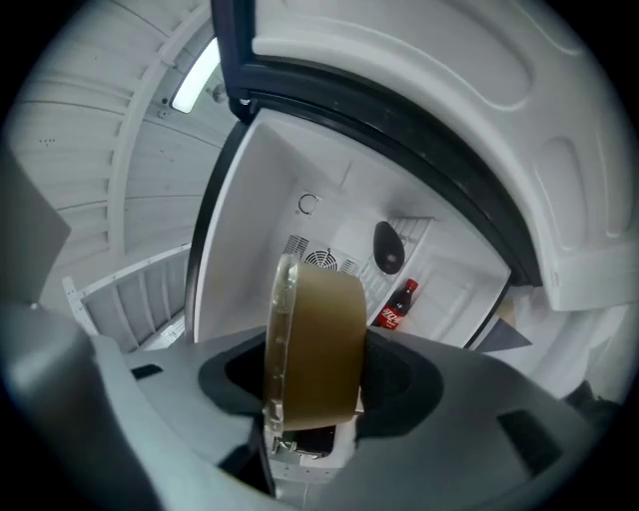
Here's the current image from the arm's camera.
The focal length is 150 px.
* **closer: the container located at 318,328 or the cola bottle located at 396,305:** container
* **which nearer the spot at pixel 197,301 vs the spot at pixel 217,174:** spot at pixel 217,174
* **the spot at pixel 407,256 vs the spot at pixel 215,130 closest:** spot at pixel 407,256
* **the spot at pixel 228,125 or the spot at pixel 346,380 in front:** spot at pixel 346,380
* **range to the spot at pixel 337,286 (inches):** 3.3
